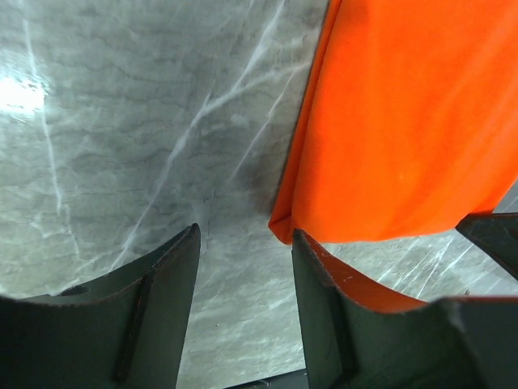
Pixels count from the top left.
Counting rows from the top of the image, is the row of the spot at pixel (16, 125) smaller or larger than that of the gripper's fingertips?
smaller
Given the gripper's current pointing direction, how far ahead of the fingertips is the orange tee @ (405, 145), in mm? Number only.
49
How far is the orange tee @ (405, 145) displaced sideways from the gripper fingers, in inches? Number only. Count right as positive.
3.3
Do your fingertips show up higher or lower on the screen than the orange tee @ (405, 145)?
lower
